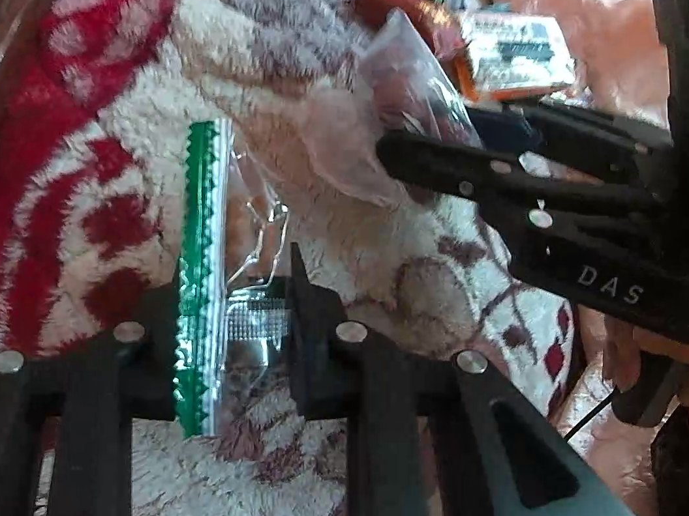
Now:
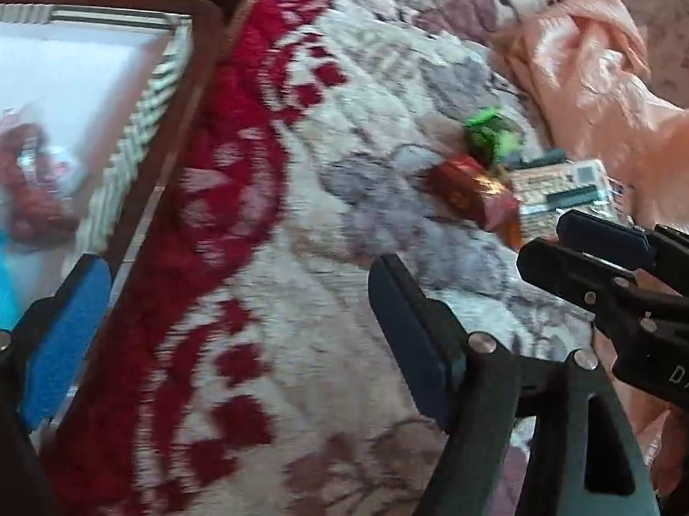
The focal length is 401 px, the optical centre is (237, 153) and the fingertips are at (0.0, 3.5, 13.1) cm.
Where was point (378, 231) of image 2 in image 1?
[296, 50]
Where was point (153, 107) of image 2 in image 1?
out of view
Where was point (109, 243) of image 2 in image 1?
out of view
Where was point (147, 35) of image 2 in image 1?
out of view
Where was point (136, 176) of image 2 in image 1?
out of view
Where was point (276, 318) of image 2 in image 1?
[164, 159]
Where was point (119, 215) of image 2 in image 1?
out of view
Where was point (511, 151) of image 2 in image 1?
out of view
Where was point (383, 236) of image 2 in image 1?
[302, 56]
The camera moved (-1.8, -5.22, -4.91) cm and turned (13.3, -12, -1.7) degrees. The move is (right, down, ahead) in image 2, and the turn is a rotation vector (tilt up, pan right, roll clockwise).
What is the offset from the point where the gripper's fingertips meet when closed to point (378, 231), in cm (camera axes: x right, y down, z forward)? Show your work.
In image 1: (296, 50)
Lens distortion: too large to triangulate
Depth by eye ≈ 22.9 cm
Right of the camera ≈ 8.5 cm
Down from the camera ≈ 4.7 cm
Offset = (right, down, depth) - fingertips = (8.5, 4.7, 22.9) - (0.0, 3.5, 13.1) = (8.5, 1.2, 9.8) cm
Between the fingers? no
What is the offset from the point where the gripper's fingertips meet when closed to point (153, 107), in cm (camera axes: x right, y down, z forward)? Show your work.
In image 1: out of view, so can't triangulate
Depth by eye ≈ 24.9 cm
Right of the camera ≈ -5.4 cm
Down from the camera ≈ -3.0 cm
Offset = (right, down, depth) - fingertips = (-5.4, -3.0, 24.9) - (0.0, 3.5, 13.1) = (-5.4, -6.5, 11.8) cm
Between the fingers? no
